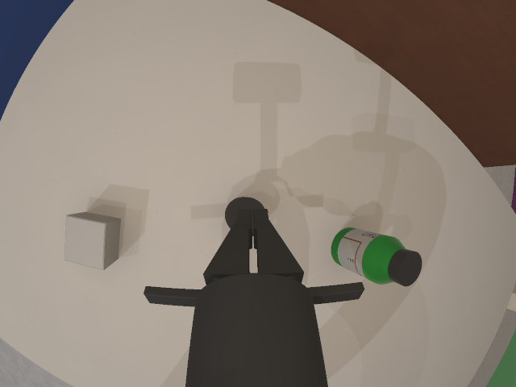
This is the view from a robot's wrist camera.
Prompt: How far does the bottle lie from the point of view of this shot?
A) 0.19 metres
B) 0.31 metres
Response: A) 0.19 metres

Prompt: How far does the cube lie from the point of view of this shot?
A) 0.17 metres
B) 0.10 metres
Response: A) 0.17 metres

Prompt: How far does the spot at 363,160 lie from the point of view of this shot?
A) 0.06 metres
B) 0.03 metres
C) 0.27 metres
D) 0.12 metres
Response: C) 0.27 metres

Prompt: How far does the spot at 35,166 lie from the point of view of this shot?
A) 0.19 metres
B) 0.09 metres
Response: A) 0.19 metres

